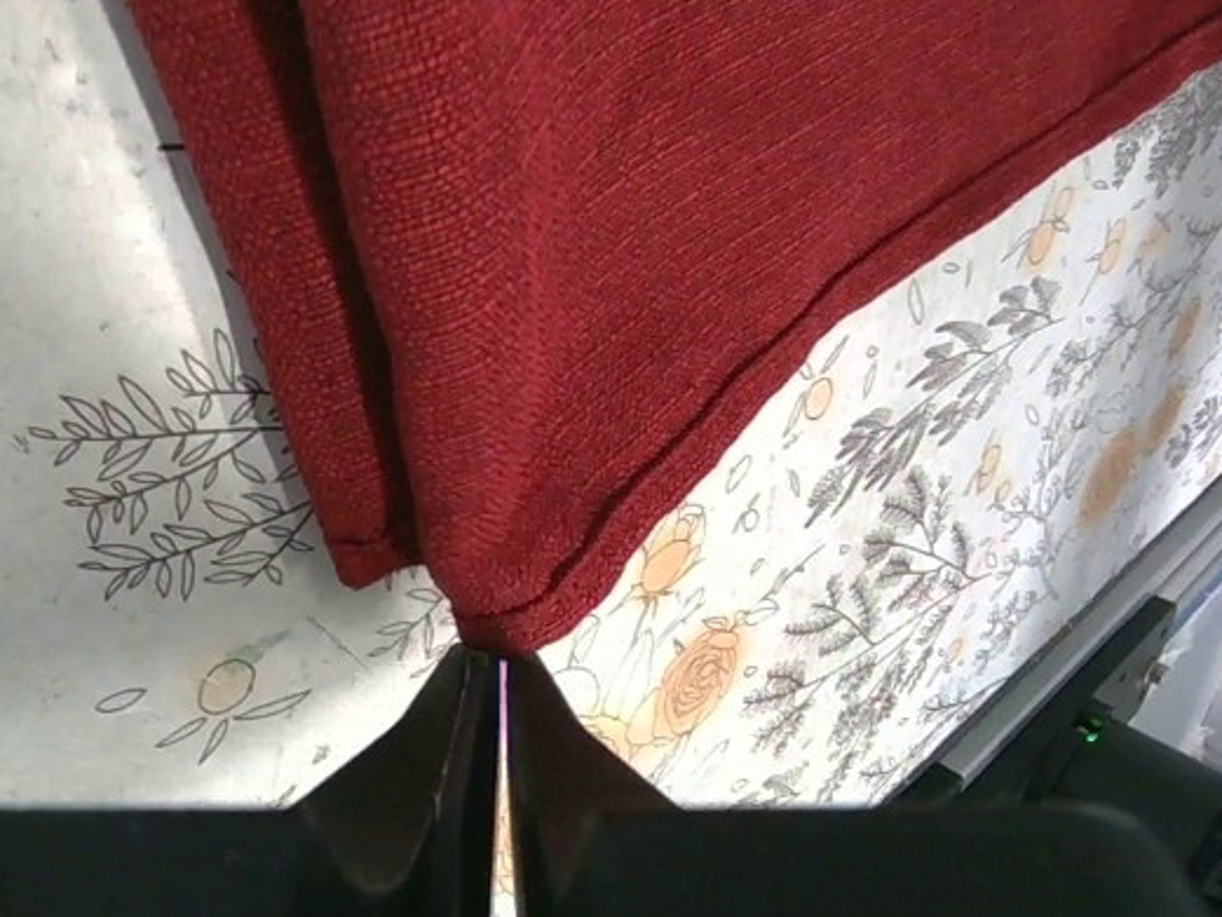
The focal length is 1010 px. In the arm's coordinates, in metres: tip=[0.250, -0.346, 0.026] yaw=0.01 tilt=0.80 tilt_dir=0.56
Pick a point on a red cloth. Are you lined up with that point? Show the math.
Red cloth: pixel (575, 165)
Going straight down, the gripper lands at: (437, 615)
Error right in the picture ≈ 0.020 m
Error up in the picture ≈ 0.066 m
Picture right, in the arm's axes = (cos(yaw), sin(yaw)) = (cos(0.01), sin(0.01)) = (1.000, 0.010)
Picture up, in the arm's axes = (-sin(yaw), cos(yaw)) = (-0.010, 1.000)
Move = error right * picture right + error up * picture up = 0.020 * (1.000, 0.010) + 0.066 * (-0.010, 1.000) = (0.019, 0.066) m
Goal = tip + move = (0.250, -0.346) + (0.019, 0.066) = (0.269, -0.280) m
Length of the move = sqrt(0.019^2 + 0.066^2) = 0.069 m
Lined up (within 0.02 m)? 0.069 >= 0.02, so no
